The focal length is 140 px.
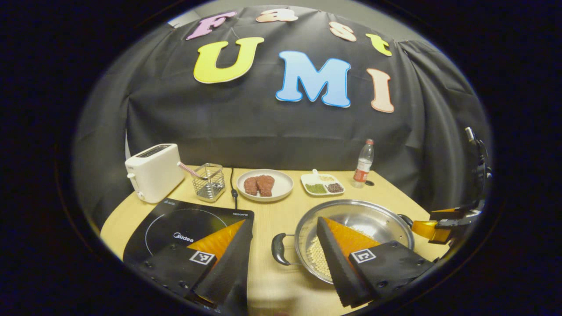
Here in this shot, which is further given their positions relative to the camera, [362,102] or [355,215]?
[362,102]

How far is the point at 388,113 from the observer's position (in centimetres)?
58.4

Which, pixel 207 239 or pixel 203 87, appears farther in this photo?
pixel 203 87

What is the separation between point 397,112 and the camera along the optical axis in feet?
1.868

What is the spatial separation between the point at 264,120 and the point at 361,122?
475 millimetres

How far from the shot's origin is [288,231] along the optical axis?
0.316 meters

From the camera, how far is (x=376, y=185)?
1.751 feet

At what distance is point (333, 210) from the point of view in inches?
11.94

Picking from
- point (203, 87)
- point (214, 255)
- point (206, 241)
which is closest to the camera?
point (214, 255)

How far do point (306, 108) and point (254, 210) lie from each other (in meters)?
0.513

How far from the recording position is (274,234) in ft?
0.989

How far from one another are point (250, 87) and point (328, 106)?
1.210 feet

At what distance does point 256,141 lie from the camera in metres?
0.636

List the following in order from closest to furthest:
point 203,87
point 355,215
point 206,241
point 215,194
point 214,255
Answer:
point 214,255
point 206,241
point 355,215
point 215,194
point 203,87

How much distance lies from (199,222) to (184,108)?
58.4 centimetres

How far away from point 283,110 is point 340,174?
435 millimetres

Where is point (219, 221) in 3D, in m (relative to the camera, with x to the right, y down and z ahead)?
(-0.141, 0.161, 0.269)

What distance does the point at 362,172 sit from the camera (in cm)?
48.4

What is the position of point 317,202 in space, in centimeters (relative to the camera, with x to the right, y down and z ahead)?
(12.0, 16.2, 44.0)

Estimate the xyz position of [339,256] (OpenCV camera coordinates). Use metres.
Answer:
(0.040, 0.077, 0.070)

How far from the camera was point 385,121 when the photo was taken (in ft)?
1.967

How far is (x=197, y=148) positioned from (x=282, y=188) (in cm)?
46.8

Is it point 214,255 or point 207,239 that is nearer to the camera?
point 214,255
